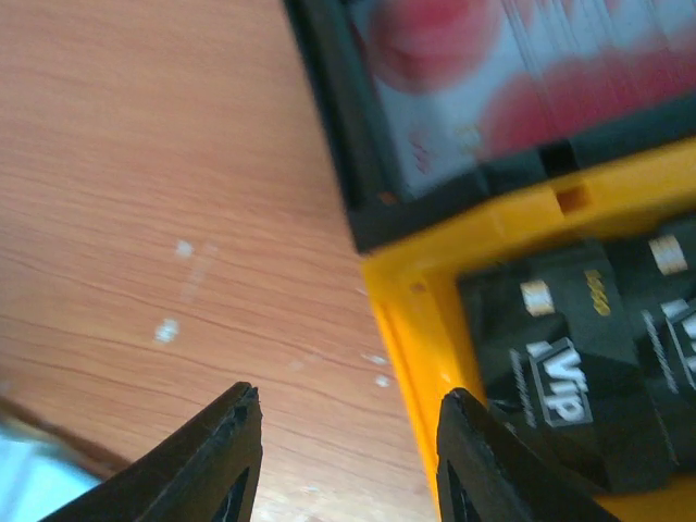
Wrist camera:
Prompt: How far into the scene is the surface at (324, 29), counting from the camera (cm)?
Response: Approximately 15.5cm.

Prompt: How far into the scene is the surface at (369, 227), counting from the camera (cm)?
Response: Approximately 13.9cm.

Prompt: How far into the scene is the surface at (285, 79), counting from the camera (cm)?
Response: Approximately 19.0cm.

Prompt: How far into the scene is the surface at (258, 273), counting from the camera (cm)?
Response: Approximately 18.9cm.

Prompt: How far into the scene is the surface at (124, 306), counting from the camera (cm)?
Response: Approximately 20.0cm.

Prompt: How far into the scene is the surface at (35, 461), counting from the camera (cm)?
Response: Approximately 19.3cm.

